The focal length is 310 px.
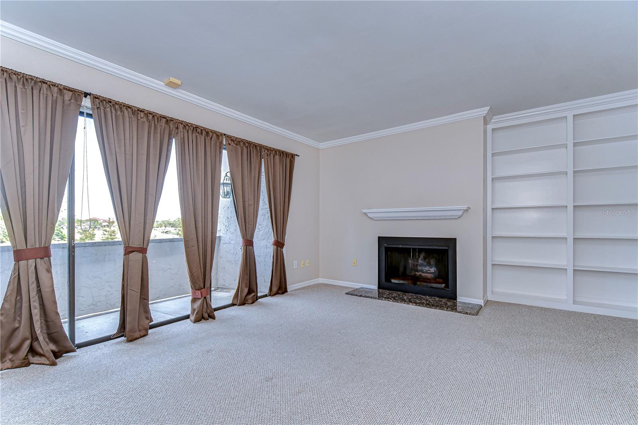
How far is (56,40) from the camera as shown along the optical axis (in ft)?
8.00

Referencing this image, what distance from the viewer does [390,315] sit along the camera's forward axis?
3500 millimetres

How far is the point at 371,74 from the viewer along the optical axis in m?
3.00

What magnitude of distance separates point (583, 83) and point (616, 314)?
257cm

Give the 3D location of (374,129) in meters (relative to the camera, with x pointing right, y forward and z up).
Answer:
(0.84, 4.68, 1.26)

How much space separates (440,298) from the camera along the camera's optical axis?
4066 mm

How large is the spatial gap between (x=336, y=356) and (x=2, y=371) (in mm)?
2345

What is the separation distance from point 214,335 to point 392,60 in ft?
9.88

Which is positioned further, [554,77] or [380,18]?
[554,77]

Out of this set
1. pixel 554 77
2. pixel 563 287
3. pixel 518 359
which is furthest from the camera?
pixel 563 287

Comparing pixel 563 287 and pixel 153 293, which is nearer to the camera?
pixel 153 293

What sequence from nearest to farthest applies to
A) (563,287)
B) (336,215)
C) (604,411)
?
(604,411) → (563,287) → (336,215)

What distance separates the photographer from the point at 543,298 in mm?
3920

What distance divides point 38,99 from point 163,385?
2321mm

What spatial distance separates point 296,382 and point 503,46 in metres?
3.03

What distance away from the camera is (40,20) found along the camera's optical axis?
220cm

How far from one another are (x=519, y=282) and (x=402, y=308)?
68.5 inches

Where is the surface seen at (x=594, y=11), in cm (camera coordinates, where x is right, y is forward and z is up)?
(189, 210, 138)

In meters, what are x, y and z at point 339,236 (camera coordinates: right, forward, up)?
(0.35, 5.18, -0.40)

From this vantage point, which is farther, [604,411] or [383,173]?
[383,173]

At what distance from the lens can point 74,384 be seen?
200 cm

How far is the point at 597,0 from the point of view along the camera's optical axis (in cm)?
201

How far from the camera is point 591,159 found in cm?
375
